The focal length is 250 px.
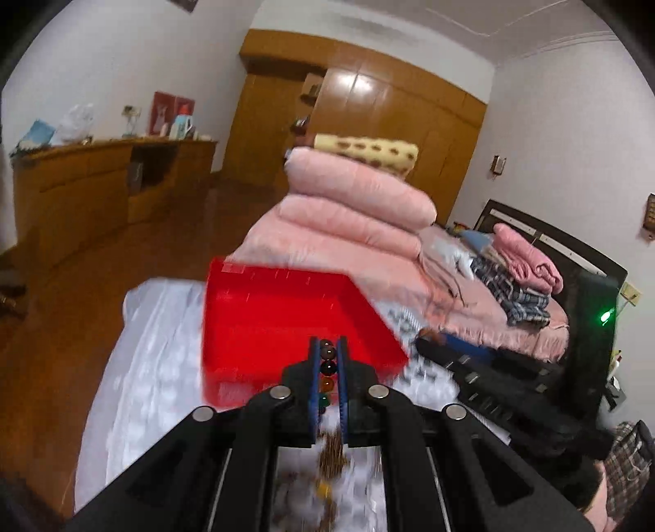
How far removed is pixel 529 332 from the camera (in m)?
0.946

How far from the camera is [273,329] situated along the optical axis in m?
0.378

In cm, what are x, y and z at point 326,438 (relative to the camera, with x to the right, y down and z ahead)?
(-0.2, 17.7, 23.7)

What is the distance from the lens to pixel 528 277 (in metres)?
0.850

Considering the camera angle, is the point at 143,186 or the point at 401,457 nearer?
the point at 401,457

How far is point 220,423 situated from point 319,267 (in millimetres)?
758

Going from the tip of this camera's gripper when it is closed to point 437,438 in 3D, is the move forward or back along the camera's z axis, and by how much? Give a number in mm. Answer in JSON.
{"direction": "back", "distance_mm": 66}

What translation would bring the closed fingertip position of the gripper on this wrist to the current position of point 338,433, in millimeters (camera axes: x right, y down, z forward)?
(12, 136, 110)

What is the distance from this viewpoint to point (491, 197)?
7.972 ft

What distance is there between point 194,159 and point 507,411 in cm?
261.1

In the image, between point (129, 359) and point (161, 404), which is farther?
point (129, 359)

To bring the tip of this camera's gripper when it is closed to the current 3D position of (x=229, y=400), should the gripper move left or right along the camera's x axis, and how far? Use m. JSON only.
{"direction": "left", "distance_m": 0.101}

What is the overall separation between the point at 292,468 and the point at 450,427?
0.691 feet

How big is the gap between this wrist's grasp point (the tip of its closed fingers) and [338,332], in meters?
0.296

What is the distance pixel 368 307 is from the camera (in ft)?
1.317

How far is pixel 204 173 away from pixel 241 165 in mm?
1330

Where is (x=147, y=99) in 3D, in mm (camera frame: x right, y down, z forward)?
(-1574, -1566, 1324)

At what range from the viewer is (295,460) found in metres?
0.205

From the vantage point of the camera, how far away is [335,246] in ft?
3.076

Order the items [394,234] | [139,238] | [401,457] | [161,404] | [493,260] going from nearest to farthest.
[401,457]
[161,404]
[394,234]
[493,260]
[139,238]

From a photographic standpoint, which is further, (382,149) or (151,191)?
(151,191)

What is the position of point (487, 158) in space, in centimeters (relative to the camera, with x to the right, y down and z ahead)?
(210.4, -158.3, 254.3)

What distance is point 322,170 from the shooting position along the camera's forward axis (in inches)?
34.92

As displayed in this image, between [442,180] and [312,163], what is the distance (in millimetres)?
2948

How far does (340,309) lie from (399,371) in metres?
0.204

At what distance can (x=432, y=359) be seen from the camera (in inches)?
6.78

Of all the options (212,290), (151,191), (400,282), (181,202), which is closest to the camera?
(212,290)
